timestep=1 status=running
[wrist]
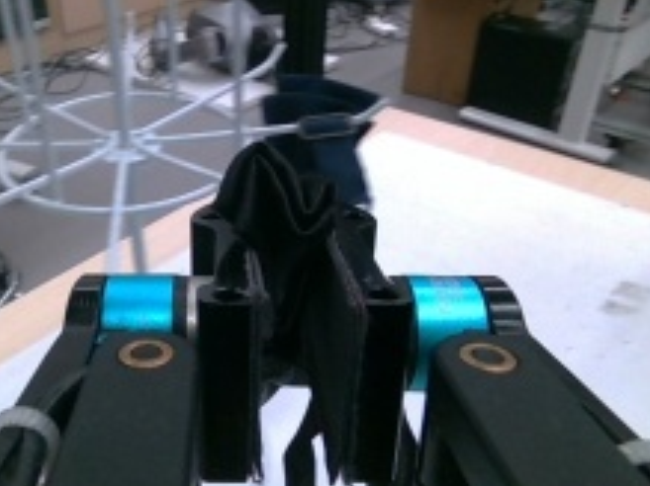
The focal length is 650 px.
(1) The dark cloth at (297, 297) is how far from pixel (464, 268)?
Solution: approx. 452 mm
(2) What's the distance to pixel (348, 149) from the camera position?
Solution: approx. 257 mm
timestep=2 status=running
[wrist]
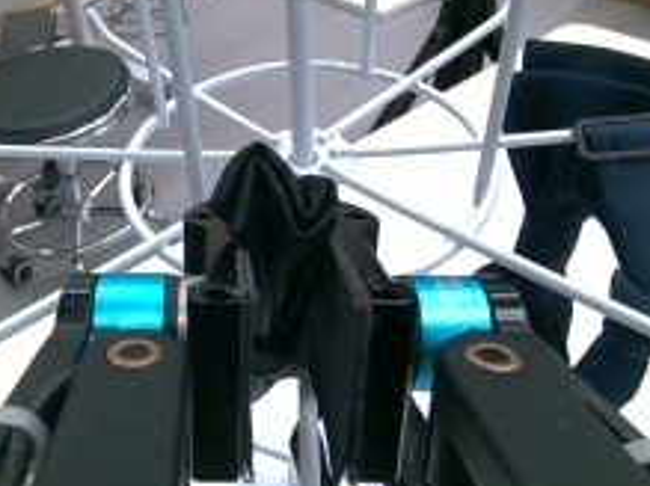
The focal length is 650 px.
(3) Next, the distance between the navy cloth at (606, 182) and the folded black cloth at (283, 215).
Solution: approx. 104 mm
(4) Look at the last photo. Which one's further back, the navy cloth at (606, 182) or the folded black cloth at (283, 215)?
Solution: the navy cloth
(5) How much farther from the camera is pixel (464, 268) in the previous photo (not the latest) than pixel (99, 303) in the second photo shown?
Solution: 463 mm
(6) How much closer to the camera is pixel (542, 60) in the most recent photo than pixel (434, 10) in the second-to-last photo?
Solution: 2088 mm
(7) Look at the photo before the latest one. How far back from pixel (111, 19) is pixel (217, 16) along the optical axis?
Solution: approx. 2209 mm
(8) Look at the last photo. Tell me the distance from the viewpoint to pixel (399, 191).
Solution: approx. 488 mm
